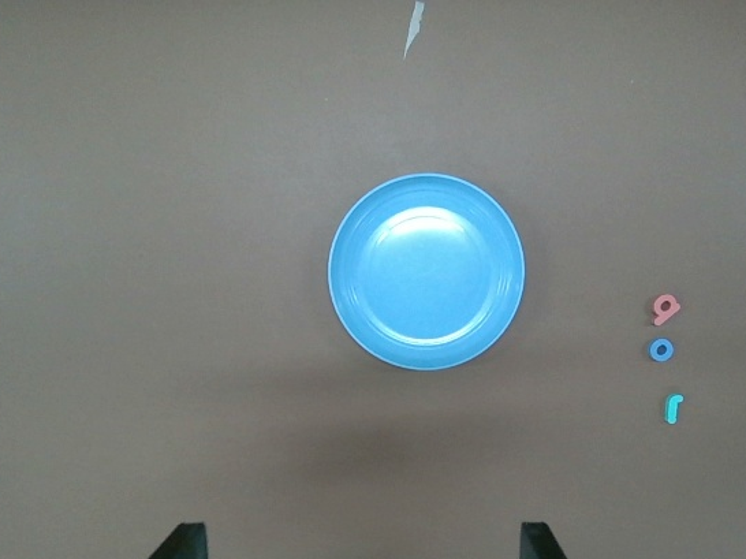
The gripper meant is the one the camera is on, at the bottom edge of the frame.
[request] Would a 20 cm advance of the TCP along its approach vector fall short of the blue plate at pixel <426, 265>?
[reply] yes
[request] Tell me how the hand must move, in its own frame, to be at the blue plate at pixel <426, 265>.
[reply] 3.9 cm to the right, 9.9 cm up and 39.8 cm forward
